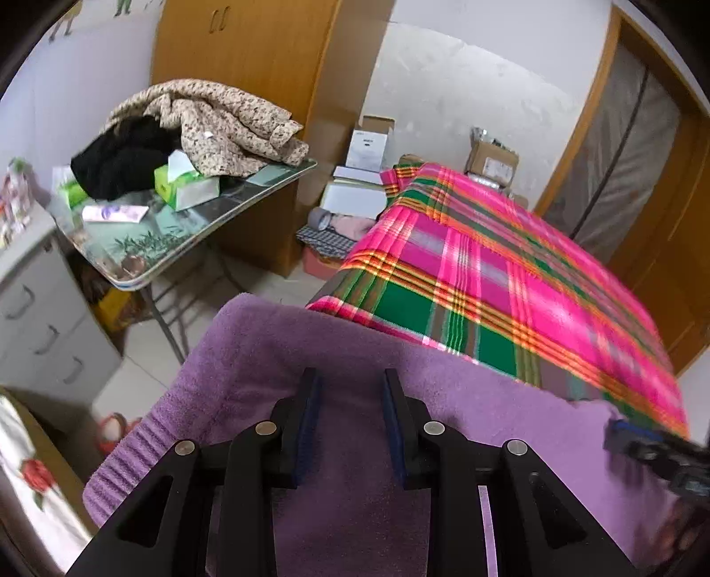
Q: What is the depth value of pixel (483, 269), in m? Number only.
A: 0.249
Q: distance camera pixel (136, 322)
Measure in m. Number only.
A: 0.795
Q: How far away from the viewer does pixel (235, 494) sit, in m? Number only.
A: 0.048
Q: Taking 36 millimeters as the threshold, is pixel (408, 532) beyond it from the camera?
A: yep
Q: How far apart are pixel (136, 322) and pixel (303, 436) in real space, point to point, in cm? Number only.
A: 107.7
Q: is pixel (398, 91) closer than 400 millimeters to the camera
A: nope
